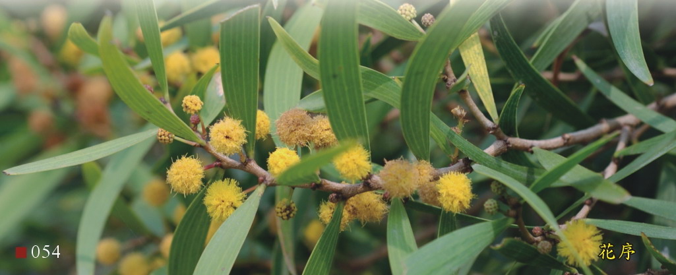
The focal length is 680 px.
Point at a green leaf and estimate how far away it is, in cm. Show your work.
Pixel: (241, 68)
Opposite edges: (240, 10), (249, 156)
Size in the image = √((249 - 240)² + (156 - 10)²) = 146 px
Actual size ≈ 3.7 cm
Depth = focal length · actual size / size in the image = 680 · 3.7 / 146 = 17.2 cm
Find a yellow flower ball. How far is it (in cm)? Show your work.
Pixel: (580, 243)
Opposite edges: (576, 265), (584, 222)
Size in the image = √((584 - 576)² + (265 - 222)²) = 44 px
Actual size ≈ 1.0 cm
Depth = focal length · actual size / size in the image = 680 · 1.0 / 44 = 15.5 cm
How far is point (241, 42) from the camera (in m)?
0.168
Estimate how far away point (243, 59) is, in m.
0.171
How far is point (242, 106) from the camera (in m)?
0.177
